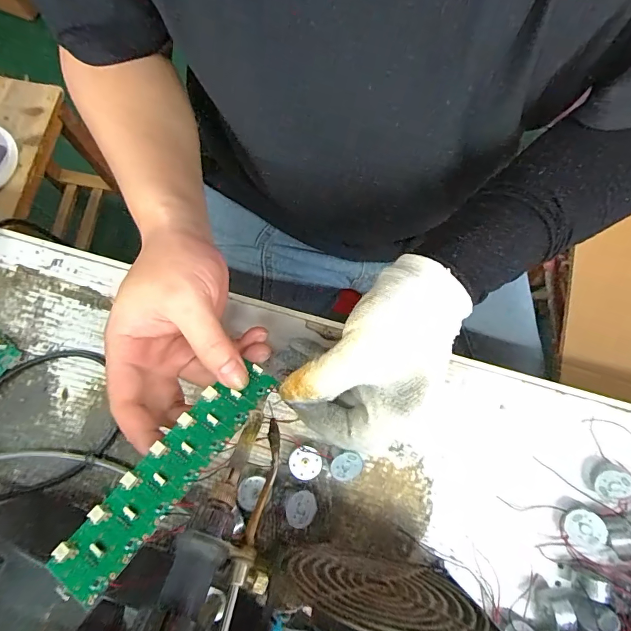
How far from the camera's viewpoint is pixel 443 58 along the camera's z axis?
230 millimetres

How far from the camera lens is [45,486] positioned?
0.931ft

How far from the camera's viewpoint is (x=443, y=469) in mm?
293

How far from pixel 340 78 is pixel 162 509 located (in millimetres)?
282

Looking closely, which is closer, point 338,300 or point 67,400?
point 67,400

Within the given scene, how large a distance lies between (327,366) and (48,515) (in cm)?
23.7

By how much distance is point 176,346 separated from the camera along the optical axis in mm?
258

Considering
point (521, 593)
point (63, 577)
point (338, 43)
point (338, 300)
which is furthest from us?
point (338, 300)

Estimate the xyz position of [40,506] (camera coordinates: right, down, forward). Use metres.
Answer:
(-0.195, 0.135, 0.278)

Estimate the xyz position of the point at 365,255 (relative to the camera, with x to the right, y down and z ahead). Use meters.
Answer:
(0.057, -0.068, 0.447)

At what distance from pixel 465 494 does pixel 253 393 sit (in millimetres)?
178

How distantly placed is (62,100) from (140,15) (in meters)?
0.581

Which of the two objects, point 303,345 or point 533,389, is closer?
point 303,345

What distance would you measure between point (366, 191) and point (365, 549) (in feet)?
0.964

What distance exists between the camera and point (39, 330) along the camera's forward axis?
12.19 inches

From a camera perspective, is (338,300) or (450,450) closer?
(450,450)

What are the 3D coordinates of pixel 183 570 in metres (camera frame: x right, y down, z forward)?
(-0.053, 0.102, 0.158)

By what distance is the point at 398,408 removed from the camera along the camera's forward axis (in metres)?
0.222

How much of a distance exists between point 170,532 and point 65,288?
0.219 m

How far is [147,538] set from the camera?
0.196 m

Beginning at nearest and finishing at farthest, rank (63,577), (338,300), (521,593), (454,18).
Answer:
1. (63,577)
2. (454,18)
3. (521,593)
4. (338,300)

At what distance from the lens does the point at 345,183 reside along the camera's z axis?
14.18 inches

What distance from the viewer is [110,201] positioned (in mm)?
1001
